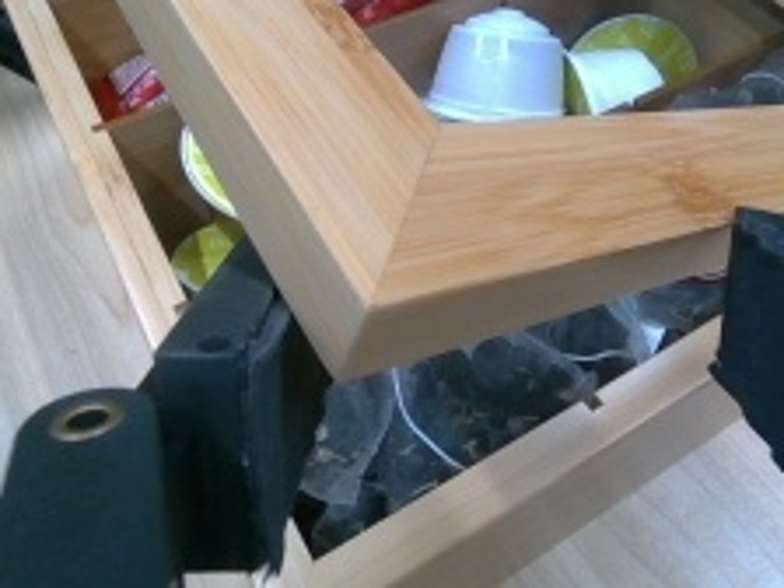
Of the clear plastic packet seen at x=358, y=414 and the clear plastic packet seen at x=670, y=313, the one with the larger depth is the clear plastic packet seen at x=670, y=313.
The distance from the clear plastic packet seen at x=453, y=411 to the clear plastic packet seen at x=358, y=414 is 2.2 centimeters.
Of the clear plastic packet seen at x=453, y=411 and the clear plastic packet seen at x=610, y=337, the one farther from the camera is the clear plastic packet seen at x=610, y=337.
